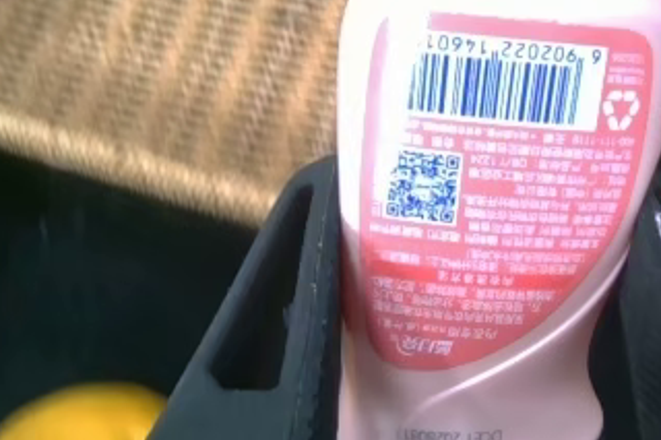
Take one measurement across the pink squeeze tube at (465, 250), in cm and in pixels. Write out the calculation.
Actual size ≈ 4.3 cm
Edges: (344, 236), (619, 268)
Size in pixels = √((619 − 344)² + (268 − 236)²) = 277 px
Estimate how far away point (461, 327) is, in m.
0.11
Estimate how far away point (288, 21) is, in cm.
27.5
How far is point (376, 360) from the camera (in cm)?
11.0
